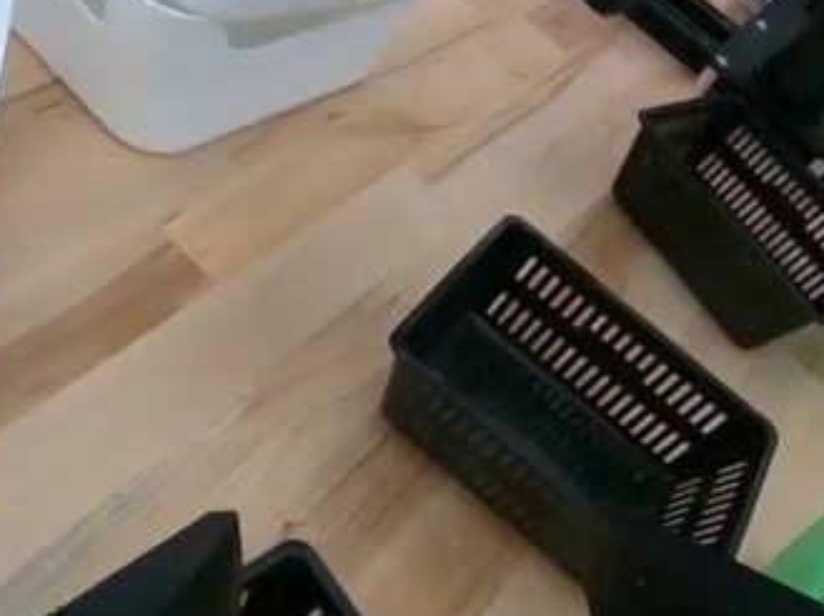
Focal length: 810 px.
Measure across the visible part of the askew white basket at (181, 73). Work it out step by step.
Real size ≈ 17.6 cm
Opposite edges: (29, 43), (374, 62)
Apparent size = sqrt((374 - 29)^2 + (62 - 43)^2) = 346 px
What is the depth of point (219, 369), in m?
0.338
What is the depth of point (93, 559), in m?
0.279
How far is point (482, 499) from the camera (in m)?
0.349
